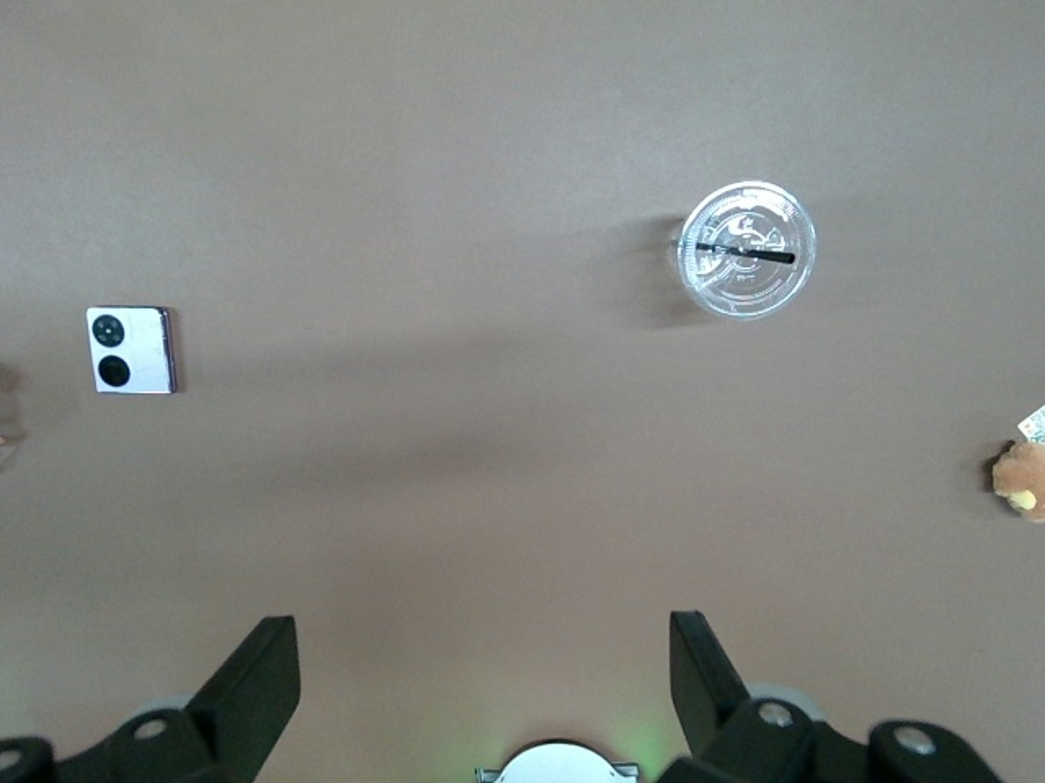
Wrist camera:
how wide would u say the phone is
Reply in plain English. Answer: Probably around 80 mm.
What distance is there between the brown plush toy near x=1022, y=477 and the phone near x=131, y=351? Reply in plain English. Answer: Around 861 mm, point to point.
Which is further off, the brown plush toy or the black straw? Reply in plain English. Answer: It's the brown plush toy.
